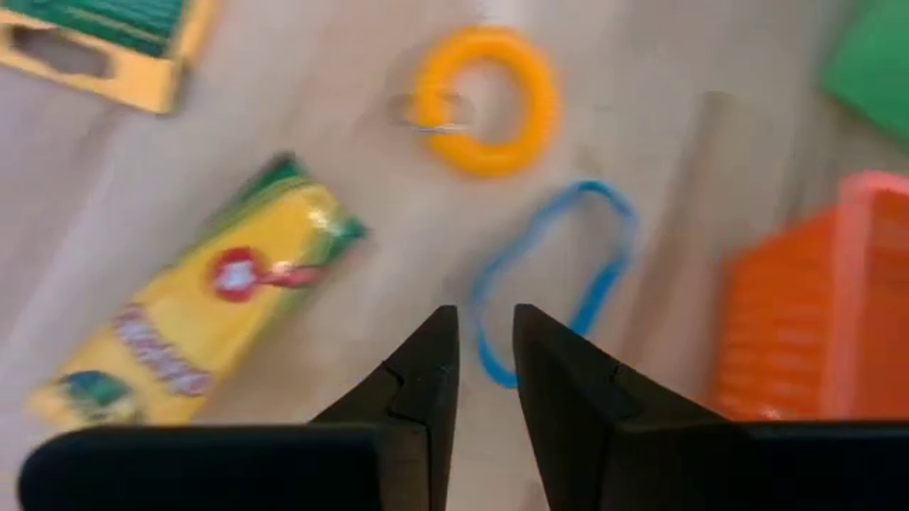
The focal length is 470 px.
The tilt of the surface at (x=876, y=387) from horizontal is 1 degree.
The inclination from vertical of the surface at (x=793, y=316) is 14 degrees.
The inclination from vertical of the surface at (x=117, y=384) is 86 degrees.
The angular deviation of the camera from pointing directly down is 10 degrees.
